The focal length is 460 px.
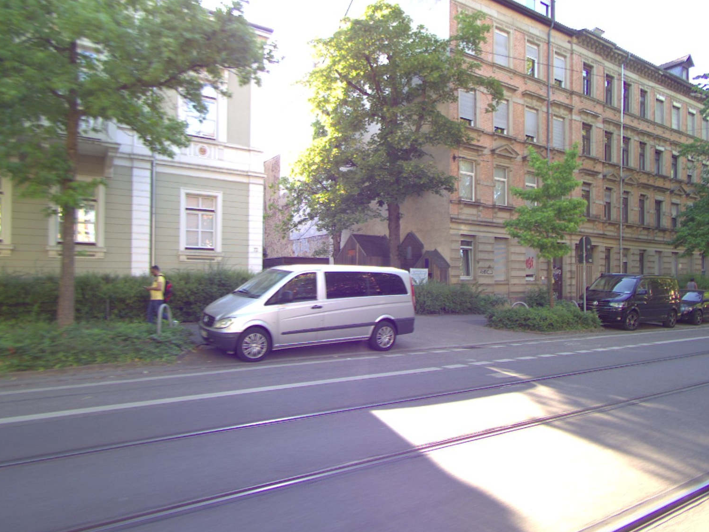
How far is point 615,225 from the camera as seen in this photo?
2953 centimetres

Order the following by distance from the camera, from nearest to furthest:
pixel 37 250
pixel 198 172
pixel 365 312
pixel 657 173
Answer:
pixel 365 312 → pixel 37 250 → pixel 198 172 → pixel 657 173

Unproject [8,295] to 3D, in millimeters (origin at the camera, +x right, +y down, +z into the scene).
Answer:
(-8497, 693, 11092)

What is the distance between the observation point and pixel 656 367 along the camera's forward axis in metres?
7.94

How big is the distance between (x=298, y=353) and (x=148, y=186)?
8.28 m

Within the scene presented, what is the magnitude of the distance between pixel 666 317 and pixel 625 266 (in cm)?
1295

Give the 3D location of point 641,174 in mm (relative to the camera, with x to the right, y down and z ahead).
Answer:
(18869, -5801, 31306)

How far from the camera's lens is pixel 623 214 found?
3048 cm

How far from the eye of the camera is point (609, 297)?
1695cm

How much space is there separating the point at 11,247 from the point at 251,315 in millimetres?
8083

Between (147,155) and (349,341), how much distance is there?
858 cm

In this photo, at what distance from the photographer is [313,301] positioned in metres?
9.80

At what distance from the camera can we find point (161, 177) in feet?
48.2

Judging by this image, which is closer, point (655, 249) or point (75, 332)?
point (75, 332)

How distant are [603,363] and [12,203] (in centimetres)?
1464

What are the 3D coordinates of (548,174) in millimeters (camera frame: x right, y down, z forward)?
(6593, -2975, 16038)

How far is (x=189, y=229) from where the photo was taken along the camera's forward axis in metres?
15.5

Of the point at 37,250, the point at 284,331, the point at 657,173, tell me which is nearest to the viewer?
the point at 284,331

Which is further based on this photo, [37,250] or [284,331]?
[37,250]

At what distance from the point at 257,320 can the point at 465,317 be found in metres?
9.50

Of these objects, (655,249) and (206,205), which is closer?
(206,205)

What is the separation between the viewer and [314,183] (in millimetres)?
25682

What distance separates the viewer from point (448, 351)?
32.5ft
